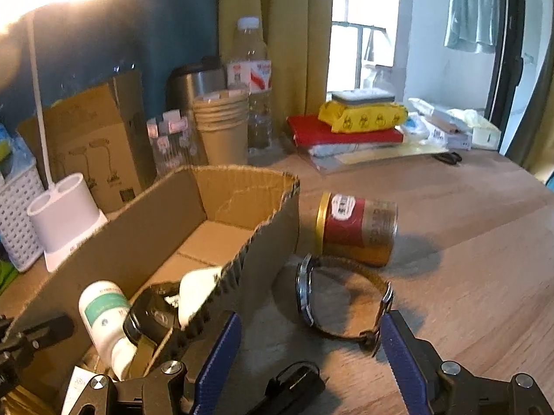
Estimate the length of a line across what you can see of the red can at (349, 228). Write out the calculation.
True span ≈ 6.0 cm
Edges: (317, 223), (395, 236)
Apparent span = √((395 − 317)² + (236 − 223)²) = 79 px
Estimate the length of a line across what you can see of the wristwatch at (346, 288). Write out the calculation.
True span ≈ 5.9 cm
Edges: (327, 337), (357, 262)
Apparent span = √((357 − 327)² + (337 − 262)²) = 81 px
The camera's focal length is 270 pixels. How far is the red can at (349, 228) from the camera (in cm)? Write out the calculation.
Depth = focal length × true span / apparent span = 270 × 6.0 / 79 = 20.5 cm
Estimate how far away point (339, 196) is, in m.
0.215
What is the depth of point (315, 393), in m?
0.139
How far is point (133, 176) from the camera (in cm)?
28.3
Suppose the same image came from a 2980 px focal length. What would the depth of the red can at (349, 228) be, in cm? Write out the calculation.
Depth = focal length × true span / apparent span = 2980 × 6.0 / 79 = 226.3 cm
